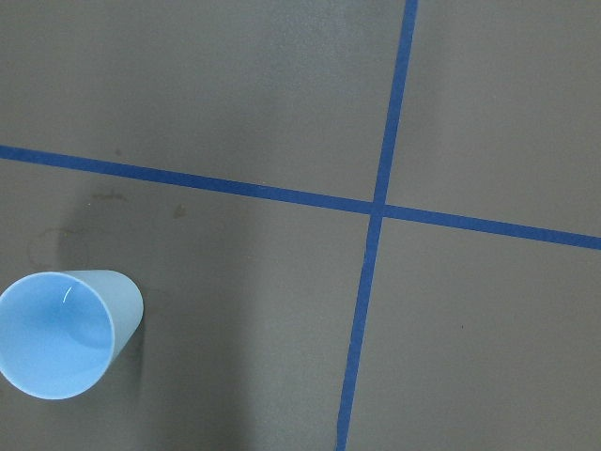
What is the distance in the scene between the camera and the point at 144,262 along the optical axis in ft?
1.12

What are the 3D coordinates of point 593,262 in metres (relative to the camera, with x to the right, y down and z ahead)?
(0.238, 0.031, 0.350)

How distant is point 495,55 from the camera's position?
34.0 centimetres

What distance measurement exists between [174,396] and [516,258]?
29.5 centimetres

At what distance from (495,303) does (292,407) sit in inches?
7.23

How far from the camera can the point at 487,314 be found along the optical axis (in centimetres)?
35.0

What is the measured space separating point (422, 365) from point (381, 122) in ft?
0.65

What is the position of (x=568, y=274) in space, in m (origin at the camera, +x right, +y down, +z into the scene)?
(0.217, 0.041, 0.350)

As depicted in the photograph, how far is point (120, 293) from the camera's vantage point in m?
0.30

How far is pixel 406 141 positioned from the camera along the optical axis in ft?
1.12

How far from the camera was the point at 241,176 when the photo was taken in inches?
13.36

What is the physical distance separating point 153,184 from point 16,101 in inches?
4.81

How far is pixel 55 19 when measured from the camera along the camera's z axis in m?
0.33

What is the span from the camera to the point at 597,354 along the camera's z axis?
1.160 ft

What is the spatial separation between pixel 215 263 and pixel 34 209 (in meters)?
0.15

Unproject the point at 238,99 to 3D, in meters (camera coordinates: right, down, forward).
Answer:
(-0.048, -0.097, 0.337)

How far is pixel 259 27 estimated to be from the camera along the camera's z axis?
335 millimetres

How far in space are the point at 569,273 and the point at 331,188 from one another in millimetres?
205
